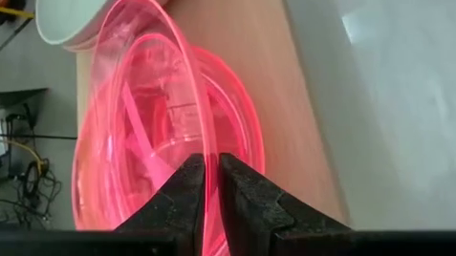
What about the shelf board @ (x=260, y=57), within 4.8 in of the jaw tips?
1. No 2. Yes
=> 2. Yes
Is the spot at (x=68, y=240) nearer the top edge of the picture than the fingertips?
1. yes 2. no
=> 2. no
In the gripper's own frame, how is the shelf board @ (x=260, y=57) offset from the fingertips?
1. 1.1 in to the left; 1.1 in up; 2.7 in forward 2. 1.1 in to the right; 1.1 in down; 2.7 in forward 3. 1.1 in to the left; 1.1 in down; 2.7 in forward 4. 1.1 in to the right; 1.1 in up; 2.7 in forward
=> 4. 1.1 in to the right; 1.1 in up; 2.7 in forward
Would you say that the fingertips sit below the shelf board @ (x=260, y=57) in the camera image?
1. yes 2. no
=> 1. yes
